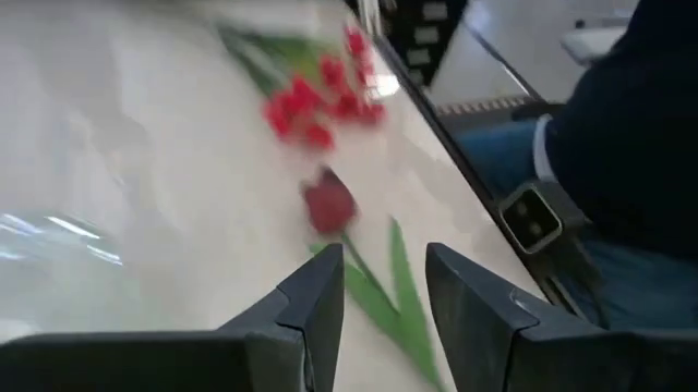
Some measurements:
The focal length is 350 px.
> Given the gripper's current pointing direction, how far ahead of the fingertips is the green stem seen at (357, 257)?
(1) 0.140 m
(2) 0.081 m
1
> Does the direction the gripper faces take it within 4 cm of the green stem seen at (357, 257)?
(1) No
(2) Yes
1
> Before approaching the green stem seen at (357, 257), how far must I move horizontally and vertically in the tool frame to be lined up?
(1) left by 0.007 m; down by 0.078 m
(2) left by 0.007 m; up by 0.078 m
1
